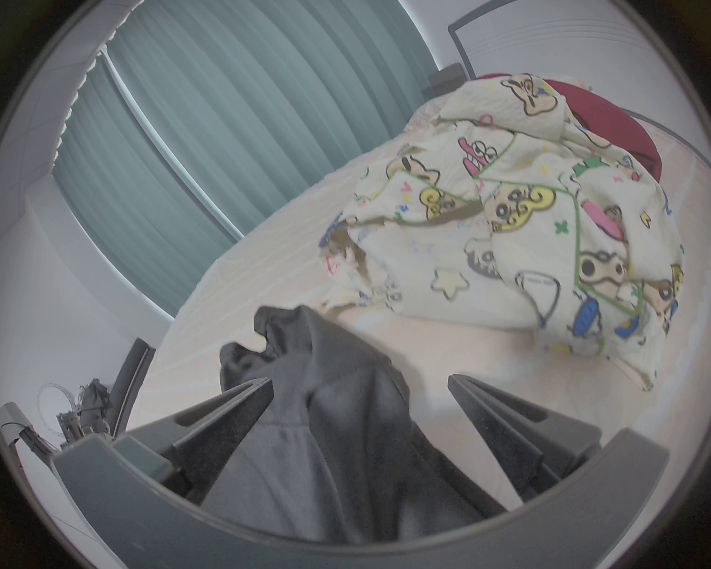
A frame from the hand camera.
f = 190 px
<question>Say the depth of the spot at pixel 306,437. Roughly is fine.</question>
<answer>113 millimetres</answer>
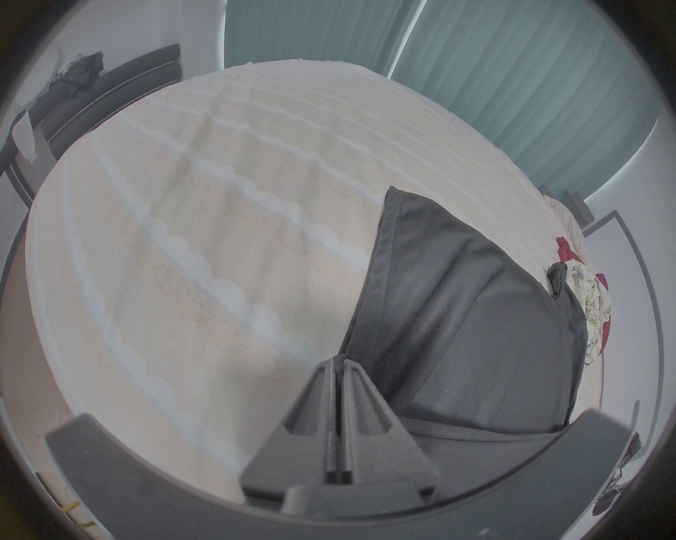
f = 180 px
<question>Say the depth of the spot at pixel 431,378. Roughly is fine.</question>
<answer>108 millimetres</answer>
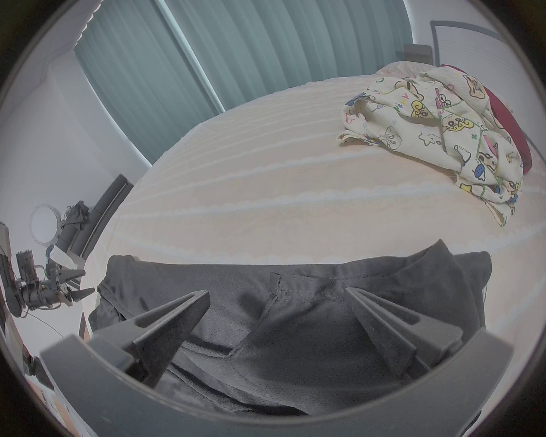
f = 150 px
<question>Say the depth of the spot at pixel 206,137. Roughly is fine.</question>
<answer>573 millimetres</answer>
